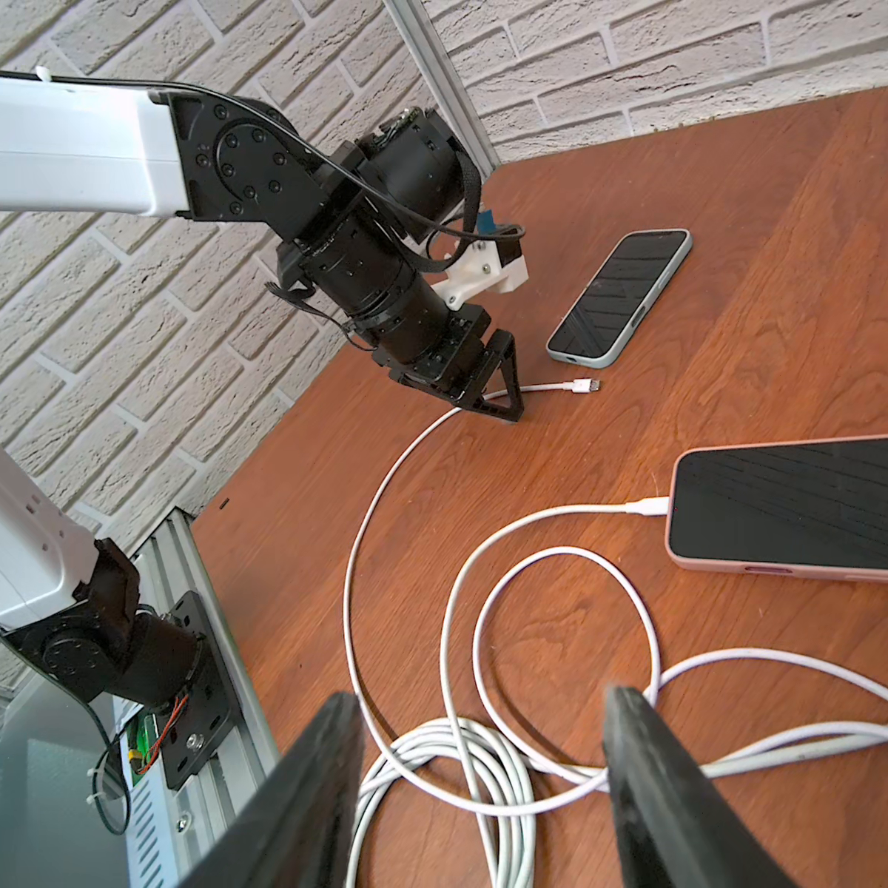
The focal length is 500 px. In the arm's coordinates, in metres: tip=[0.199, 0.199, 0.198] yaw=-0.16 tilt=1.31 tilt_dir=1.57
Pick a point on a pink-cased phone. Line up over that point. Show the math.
Pink-cased phone: at (846, 500)
Spot straight below the gripper: (716, 866)
Offset right in the image ≈ 0.109 m
Offset up in the image ≈ 0.131 m
Image right, in the arm's axes = (cos(yaw), sin(yaw)) = (cos(-0.16), sin(-0.16)) = (0.987, -0.159)
Image up, in the arm's axes = (-sin(yaw), cos(yaw)) = (0.159, 0.987)
Move = offset right × image right + offset up × image up = 0.109 × (0.987, -0.159) + 0.131 × (0.159, 0.987) = (0.128, 0.112) m
New position = tip + move = (0.199, 0.199) + (0.128, 0.112) = (0.327, 0.311) m
Distance to move = √(0.128² + 0.112²) = 0.170 m
Lined up before the move (within 0.02 m)? 0.170 ≥ 0.02, so no
